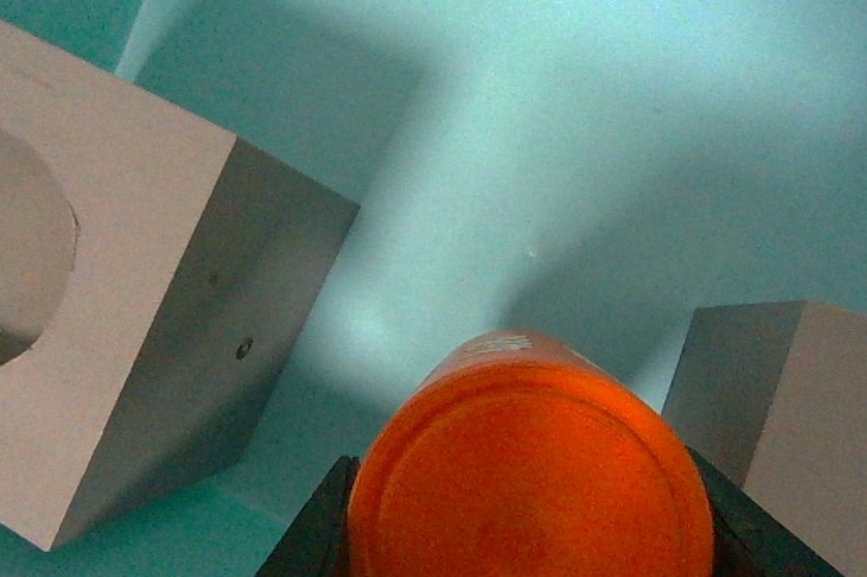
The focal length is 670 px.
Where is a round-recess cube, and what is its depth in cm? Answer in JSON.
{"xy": [78, 328], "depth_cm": 13.2}
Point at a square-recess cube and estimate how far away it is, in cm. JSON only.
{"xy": [852, 444], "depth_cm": 11.0}
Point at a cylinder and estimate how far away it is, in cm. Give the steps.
Position in the image: (532, 533)
Edges: (350, 533), (712, 533)
Size in the image = 712 − 350 = 362 px
Actual size ≈ 4.4 cm
Distance = focal length × actual size ÷ size in the image = 670 × 4.4 ÷ 362 = 8.1 cm
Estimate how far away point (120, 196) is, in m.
0.13
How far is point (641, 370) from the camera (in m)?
0.19
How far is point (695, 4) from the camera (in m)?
0.19
